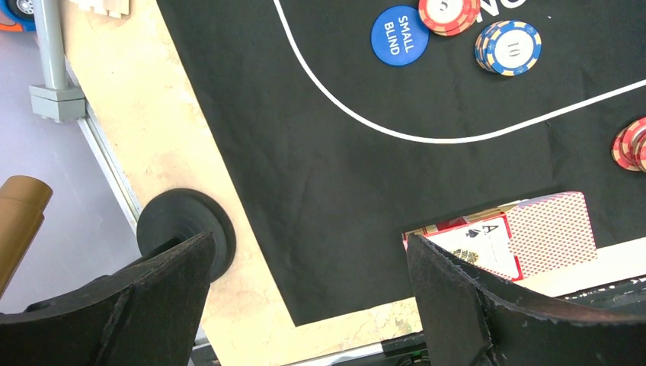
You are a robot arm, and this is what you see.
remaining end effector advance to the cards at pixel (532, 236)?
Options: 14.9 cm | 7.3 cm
7.3 cm

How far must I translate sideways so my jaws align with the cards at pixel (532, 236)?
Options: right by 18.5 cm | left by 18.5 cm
right by 18.5 cm

